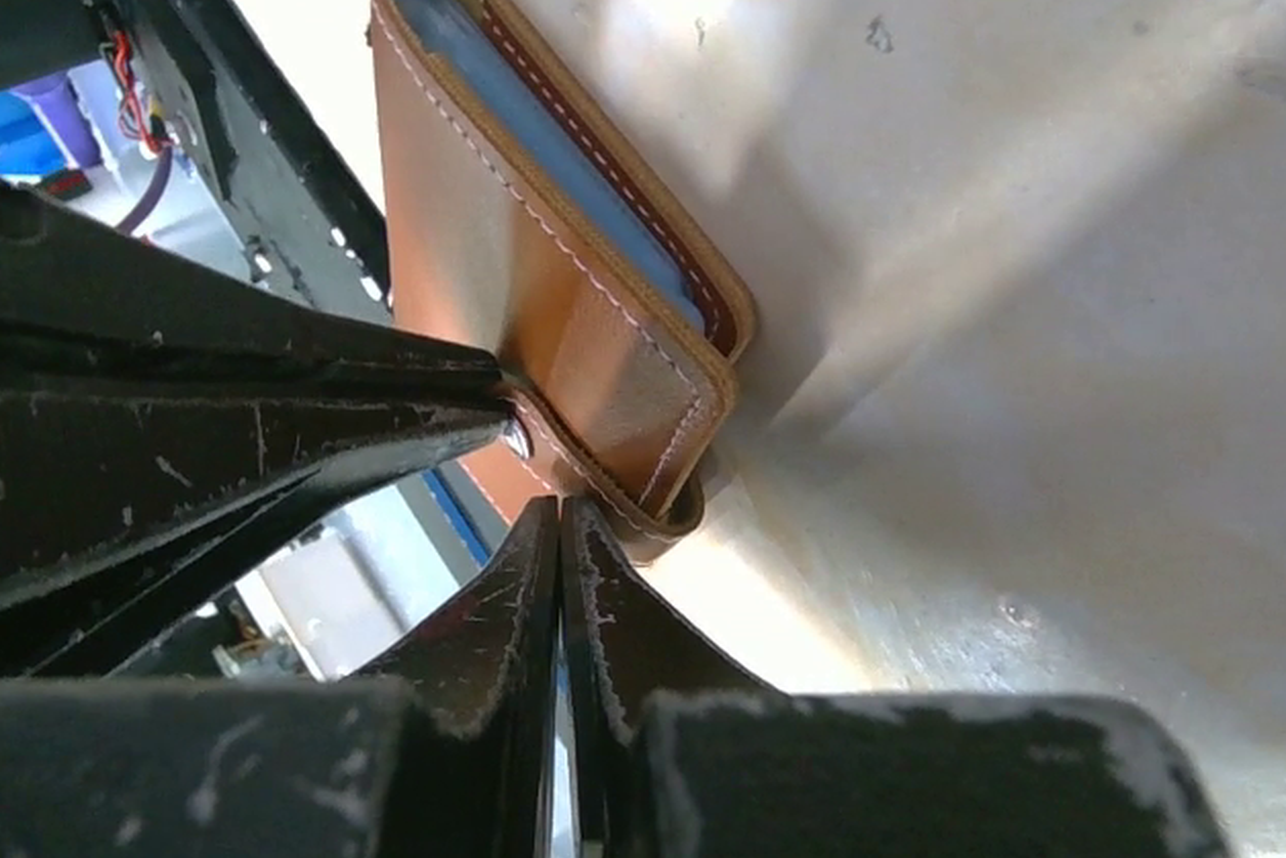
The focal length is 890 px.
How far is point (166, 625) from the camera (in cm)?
12.7
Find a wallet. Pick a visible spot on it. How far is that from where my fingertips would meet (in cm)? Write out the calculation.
Where the fingertips would meet: pixel (560, 507), depth ~ 14.9 cm
Wallet: pixel (562, 271), depth ~ 11.1 cm
Forward = object depth - fingertip depth = 11.1 - 14.9 = -3.8 cm
Right of the fingertips ~ 0.1 cm
Down from the fingertips ~ -3.5 cm
Distance = sqrt(forward**2 + right**2 + down**2) = sqrt((-3.8)**2 + 0.1**2 + (-3.5)**2) = 5.2 cm
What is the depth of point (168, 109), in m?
0.340
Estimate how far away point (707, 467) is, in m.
0.136
